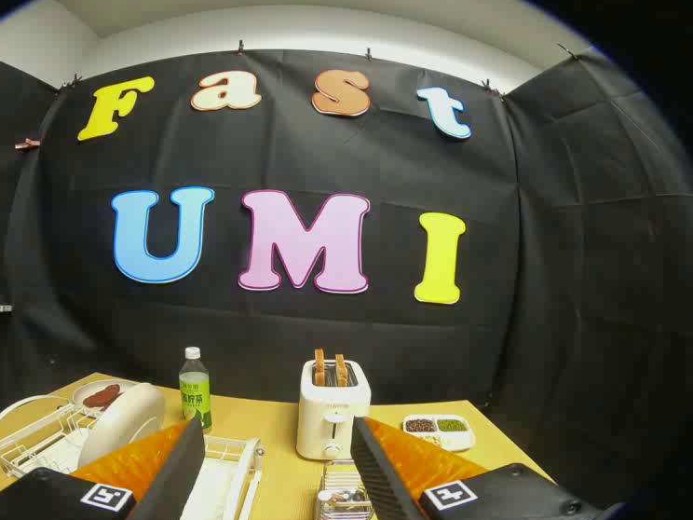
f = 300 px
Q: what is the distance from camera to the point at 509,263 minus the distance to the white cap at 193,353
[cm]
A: 46.4
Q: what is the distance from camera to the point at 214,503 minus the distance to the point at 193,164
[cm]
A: -51.5
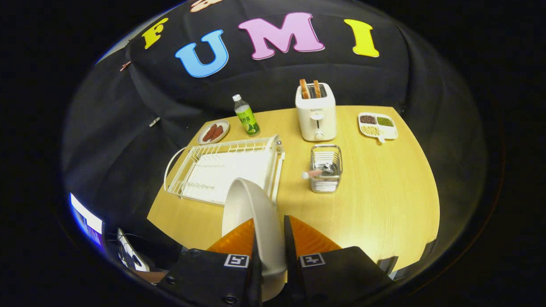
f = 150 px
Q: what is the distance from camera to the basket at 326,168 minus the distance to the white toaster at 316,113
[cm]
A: -7.0
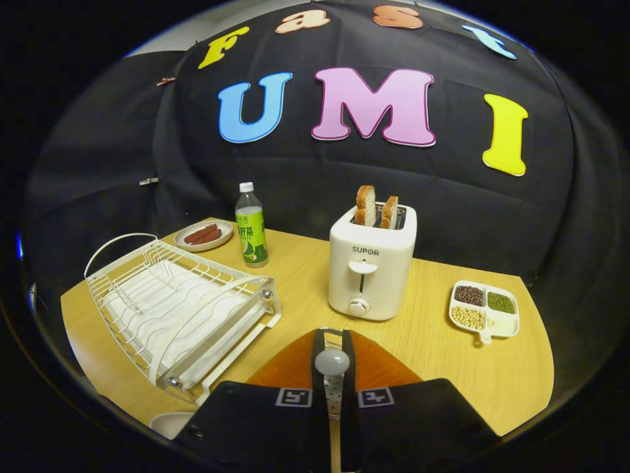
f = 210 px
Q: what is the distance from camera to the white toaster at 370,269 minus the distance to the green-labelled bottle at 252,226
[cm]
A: -18.1
